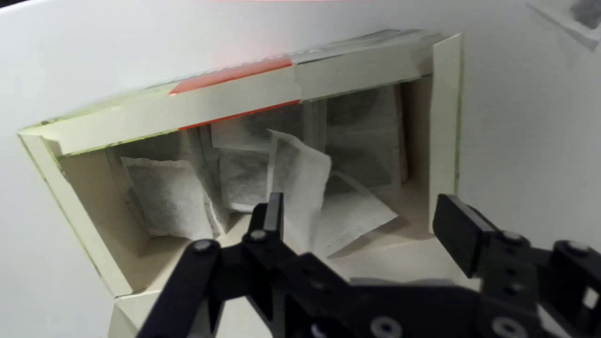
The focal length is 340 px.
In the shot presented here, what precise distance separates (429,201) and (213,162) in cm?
16.3

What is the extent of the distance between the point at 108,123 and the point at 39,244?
26.2 cm

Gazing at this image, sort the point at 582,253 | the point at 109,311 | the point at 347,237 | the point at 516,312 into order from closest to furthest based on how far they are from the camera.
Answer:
the point at 516,312
the point at 582,253
the point at 347,237
the point at 109,311

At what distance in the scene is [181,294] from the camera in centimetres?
9.1

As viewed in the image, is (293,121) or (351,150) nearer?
(293,121)

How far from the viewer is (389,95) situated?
247 millimetres

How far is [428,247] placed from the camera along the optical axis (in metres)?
0.225

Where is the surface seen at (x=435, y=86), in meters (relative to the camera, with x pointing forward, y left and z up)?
(0.180, -0.070, 0.044)

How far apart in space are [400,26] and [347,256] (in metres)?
0.189

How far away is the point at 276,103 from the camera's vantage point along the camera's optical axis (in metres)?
0.181

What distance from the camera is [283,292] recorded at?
9.7 cm

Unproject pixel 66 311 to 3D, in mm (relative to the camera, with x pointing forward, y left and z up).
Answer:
(396, 270, -162)

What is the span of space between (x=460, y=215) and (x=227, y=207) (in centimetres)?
19.5

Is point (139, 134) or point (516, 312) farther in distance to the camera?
point (139, 134)

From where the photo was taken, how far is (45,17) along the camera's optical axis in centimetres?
27.3

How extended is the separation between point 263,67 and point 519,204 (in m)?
0.310

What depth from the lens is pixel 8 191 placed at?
1.090ft

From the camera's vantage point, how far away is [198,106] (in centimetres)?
18.1

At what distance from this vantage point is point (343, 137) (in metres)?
0.263

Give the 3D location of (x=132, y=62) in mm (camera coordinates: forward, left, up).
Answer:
(288, 141, 91)

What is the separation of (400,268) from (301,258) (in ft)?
0.504

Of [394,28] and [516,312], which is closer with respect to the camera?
[516,312]

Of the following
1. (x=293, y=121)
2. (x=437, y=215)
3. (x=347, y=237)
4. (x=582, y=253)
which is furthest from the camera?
(x=293, y=121)
